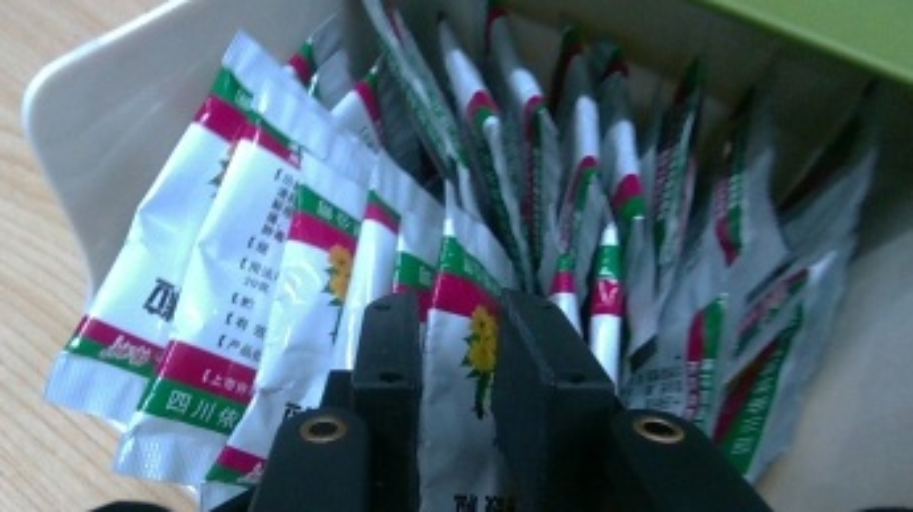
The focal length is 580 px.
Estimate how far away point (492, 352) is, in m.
0.107
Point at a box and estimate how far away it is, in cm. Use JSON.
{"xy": [114, 96], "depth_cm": 10.3}
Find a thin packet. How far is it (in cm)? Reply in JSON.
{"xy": [106, 362], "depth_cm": 10.6}
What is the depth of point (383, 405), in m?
0.073
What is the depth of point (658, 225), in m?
0.116
